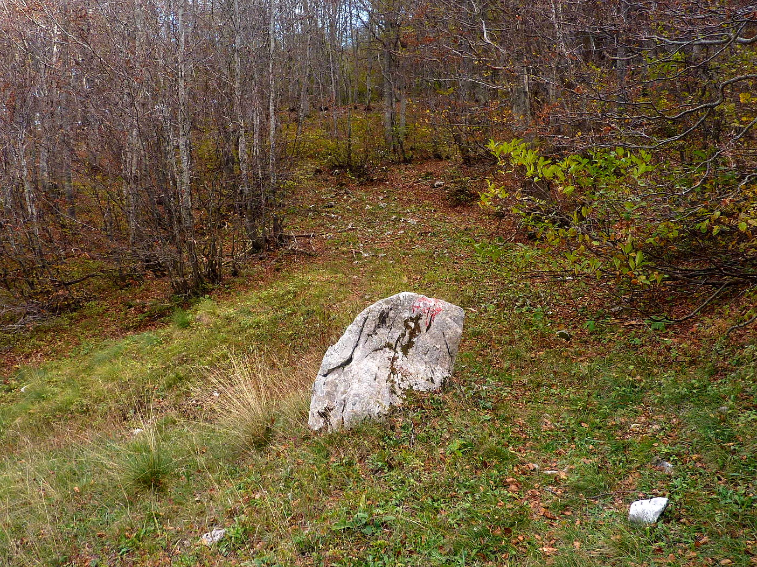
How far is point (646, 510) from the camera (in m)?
2.922
